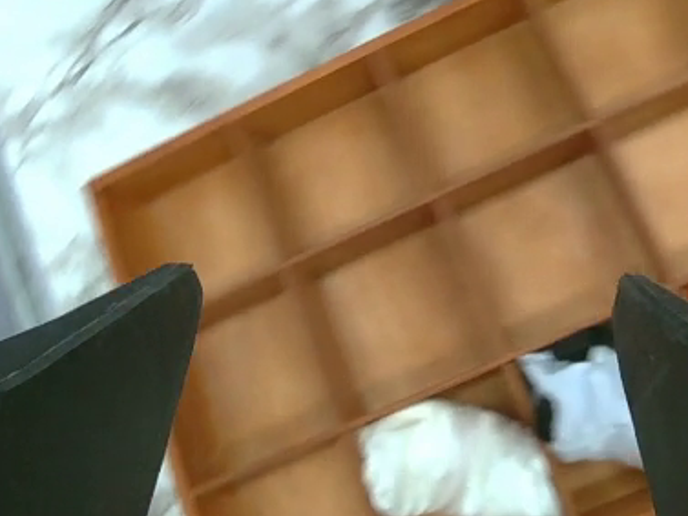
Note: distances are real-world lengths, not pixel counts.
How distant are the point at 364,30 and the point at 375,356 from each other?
189 millimetres

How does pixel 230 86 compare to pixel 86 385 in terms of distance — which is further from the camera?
pixel 230 86

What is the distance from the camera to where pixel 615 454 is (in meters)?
0.32

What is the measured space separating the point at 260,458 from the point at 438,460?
0.10 metres

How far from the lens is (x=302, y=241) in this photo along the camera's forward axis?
0.41 m

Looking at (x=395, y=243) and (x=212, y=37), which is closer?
(x=395, y=243)

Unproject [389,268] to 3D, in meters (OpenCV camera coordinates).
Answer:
(0.025, 0.006, 0.391)

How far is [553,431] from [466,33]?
20.9 centimetres

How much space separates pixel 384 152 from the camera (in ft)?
1.31

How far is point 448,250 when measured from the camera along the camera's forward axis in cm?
38.2

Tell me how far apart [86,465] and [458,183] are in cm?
26.3

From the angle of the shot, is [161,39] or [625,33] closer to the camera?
[625,33]

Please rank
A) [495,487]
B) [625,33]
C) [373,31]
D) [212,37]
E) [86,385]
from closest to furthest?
1. [86,385]
2. [495,487]
3. [625,33]
4. [373,31]
5. [212,37]

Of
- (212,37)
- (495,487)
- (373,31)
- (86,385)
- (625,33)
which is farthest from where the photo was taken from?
(212,37)

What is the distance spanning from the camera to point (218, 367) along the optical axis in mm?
418

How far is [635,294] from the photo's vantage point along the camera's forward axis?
0.13 meters

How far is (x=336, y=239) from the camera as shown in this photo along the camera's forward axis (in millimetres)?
369

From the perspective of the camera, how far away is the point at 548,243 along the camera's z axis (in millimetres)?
366

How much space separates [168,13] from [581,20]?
0.26 m

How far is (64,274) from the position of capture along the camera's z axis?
458 mm

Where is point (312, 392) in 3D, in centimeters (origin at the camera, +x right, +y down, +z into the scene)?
(-1.6, 7.2, 39.7)

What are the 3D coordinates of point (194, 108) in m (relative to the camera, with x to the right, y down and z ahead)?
(-0.091, -0.092, 0.444)

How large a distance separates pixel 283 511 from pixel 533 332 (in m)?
0.16
